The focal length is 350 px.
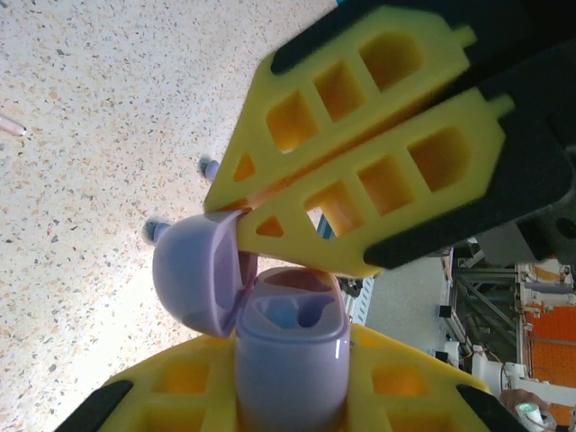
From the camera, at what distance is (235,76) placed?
1.068 ft

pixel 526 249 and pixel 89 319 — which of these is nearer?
pixel 526 249

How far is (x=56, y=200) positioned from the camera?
0.199 metres

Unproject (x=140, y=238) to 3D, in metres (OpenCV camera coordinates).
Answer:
(-0.101, 0.016, 0.239)

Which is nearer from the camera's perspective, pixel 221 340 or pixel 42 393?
pixel 221 340

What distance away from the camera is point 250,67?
34.3 centimetres

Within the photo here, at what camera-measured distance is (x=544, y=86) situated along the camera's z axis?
6.1 centimetres

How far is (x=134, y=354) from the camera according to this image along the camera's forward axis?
0.753 feet

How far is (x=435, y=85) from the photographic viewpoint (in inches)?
2.62

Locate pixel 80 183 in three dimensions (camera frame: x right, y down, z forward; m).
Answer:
(-0.125, -0.020, 0.210)

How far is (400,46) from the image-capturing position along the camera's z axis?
0.230 feet

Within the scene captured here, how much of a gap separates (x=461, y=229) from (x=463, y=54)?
0.033 metres

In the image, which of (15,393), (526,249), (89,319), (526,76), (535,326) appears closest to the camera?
(526,76)

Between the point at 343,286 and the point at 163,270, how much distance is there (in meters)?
0.414

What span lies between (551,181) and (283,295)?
0.053m

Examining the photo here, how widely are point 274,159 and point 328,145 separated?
1.2cm

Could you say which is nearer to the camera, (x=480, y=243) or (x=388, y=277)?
(x=480, y=243)

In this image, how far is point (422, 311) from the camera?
0.725 metres

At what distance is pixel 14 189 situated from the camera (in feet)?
0.603

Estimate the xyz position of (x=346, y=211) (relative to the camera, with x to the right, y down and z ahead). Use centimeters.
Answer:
(1.3, -0.1, 7.6)

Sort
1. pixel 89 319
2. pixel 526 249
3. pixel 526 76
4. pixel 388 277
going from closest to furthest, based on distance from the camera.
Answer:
pixel 526 76 → pixel 526 249 → pixel 89 319 → pixel 388 277

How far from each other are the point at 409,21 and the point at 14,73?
212 millimetres

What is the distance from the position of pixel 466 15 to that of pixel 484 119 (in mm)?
21
